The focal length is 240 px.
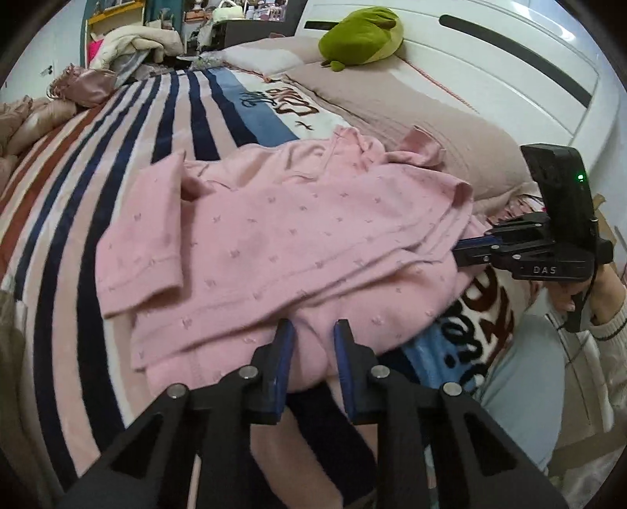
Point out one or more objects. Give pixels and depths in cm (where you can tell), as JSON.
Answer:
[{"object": "white headboard", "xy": [510, 66]}, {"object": "green plush toy", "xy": [362, 33]}, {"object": "striped blanket", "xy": [118, 129]}, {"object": "small pink garment", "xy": [281, 243], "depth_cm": 14.3}]

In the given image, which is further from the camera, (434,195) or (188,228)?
(434,195)

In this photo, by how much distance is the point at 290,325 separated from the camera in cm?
10.8

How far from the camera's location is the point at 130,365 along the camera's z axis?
11.4 centimetres

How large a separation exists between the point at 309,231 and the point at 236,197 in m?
0.057

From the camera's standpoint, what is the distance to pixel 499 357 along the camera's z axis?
0.554 ft

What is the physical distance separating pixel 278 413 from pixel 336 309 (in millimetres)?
72

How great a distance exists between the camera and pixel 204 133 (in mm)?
317

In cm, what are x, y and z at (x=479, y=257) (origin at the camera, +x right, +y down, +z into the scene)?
(15.2, -0.7, 18.0)

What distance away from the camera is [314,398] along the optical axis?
131mm

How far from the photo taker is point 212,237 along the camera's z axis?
0.133 meters

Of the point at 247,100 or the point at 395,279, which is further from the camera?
the point at 247,100

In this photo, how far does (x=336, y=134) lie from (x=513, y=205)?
1.154 ft

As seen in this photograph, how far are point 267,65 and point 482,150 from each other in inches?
28.73

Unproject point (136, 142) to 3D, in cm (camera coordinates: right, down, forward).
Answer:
(-29.6, -20.6, 28.5)

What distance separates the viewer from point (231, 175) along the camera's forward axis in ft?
0.785

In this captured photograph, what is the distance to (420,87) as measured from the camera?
47.8 centimetres

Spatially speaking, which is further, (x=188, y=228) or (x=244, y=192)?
(x=244, y=192)
